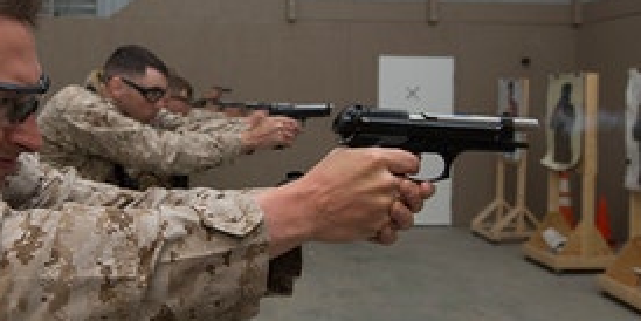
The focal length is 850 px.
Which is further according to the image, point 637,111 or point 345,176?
point 637,111

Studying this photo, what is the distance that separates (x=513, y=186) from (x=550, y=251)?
7.62 feet

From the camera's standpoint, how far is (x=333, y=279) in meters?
6.53

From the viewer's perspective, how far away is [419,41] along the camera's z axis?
30.8 ft

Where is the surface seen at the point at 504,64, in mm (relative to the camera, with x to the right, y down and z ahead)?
(1966, -1026, 9486)

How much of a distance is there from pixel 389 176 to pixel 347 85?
8274 millimetres

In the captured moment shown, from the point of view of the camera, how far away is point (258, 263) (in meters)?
0.88

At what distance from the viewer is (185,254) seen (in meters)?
0.84

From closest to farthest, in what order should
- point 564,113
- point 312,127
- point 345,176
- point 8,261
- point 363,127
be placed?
point 8,261 < point 345,176 < point 363,127 < point 564,113 < point 312,127

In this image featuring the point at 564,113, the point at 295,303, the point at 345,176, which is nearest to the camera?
the point at 345,176

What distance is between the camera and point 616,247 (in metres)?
8.26

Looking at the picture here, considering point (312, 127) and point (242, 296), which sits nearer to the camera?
point (242, 296)

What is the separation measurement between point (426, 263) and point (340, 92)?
2.64 metres

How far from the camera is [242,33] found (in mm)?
9088

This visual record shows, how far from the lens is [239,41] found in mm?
9081

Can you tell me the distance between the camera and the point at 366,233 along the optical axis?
1.01 m

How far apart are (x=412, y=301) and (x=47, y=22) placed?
513 centimetres

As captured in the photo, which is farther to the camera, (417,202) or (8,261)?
(417,202)

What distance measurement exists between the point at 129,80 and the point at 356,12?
21.1 ft

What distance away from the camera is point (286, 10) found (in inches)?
361

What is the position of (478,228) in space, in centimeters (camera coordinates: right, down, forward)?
(162, 71, 896)

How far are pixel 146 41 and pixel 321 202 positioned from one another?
323 inches

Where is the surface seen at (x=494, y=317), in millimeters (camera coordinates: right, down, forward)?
(1086, 989, 5402)
